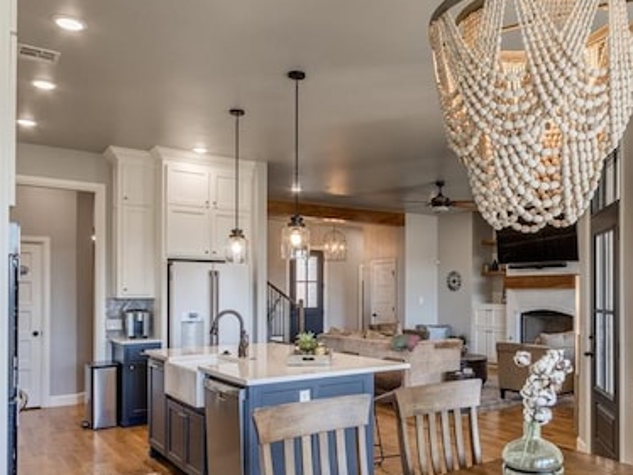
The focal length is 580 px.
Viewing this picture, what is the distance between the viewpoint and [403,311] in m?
11.3

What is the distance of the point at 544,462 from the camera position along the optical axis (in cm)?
147

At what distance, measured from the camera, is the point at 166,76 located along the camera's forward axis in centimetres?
437

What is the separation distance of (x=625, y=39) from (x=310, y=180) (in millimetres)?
6643

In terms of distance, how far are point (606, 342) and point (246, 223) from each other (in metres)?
4.29

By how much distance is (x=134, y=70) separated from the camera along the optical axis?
14.0ft

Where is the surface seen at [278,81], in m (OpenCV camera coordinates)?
(-0.26, -1.13, 4.38)

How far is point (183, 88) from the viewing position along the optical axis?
15.1 ft

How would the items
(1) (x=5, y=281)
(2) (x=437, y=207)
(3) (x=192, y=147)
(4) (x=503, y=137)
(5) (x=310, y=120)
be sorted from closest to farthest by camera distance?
(4) (x=503, y=137) → (1) (x=5, y=281) → (5) (x=310, y=120) → (3) (x=192, y=147) → (2) (x=437, y=207)

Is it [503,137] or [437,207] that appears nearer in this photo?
[503,137]

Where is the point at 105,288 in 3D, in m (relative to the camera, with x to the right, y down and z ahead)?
(-2.29, 0.57, 6.59)

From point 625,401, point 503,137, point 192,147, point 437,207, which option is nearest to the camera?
point 503,137

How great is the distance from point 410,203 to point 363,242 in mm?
2981

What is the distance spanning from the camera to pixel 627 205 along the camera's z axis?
351 cm

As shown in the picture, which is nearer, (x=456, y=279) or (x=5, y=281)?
(x=5, y=281)

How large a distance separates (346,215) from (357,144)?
4262mm

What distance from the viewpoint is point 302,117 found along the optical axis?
5220 millimetres

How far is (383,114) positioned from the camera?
5100 millimetres

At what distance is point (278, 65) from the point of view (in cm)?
406

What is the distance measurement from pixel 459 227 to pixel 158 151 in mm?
6529

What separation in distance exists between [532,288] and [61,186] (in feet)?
23.5

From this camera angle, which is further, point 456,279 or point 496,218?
point 456,279

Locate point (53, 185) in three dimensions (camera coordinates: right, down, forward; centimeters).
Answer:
(-278, -54, 654)
